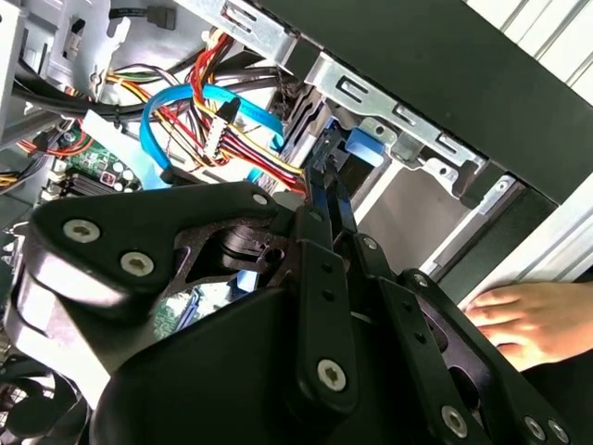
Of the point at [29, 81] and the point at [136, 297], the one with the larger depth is the point at [29, 81].
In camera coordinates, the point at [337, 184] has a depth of 6 inches.
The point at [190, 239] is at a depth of 4 inches.
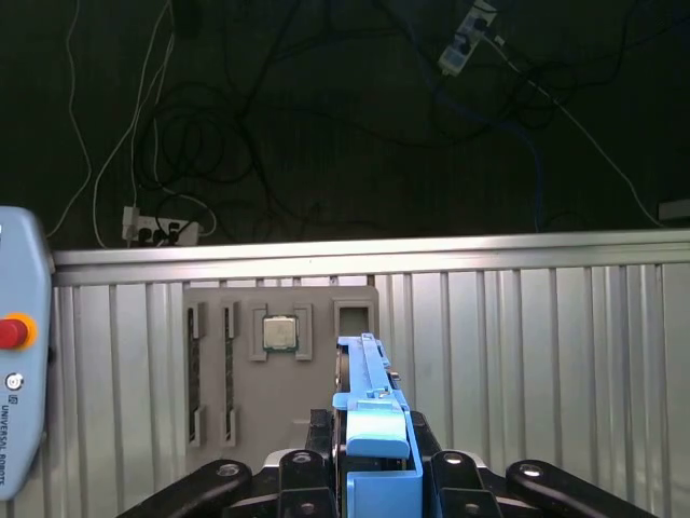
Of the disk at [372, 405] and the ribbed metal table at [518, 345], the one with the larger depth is the ribbed metal table.
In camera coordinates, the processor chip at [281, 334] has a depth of 17 inches.
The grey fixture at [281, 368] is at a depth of 18 inches.
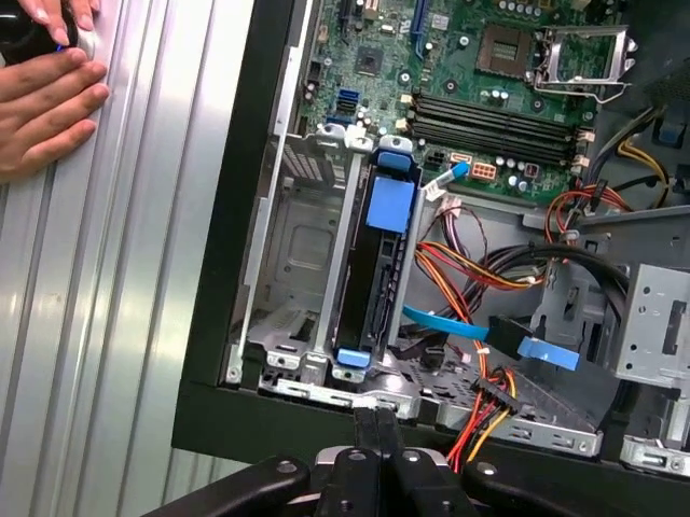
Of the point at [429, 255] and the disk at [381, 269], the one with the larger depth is the point at [429, 255].
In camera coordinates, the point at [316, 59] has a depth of 14 inches.
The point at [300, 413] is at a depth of 8 inches.
